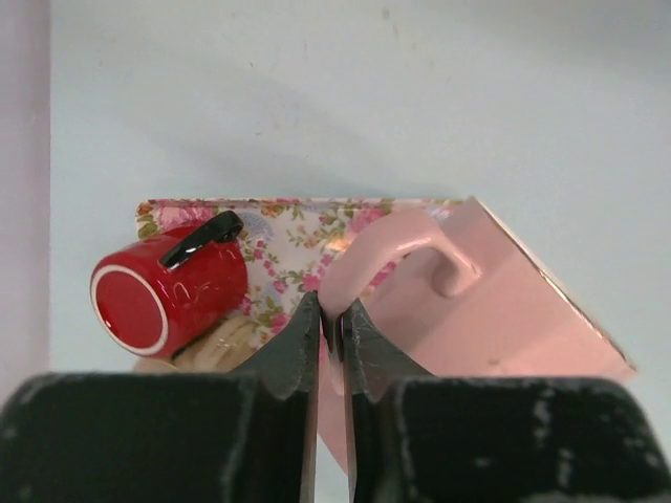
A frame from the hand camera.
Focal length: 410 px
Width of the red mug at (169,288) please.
Roughly 0.111 meters.
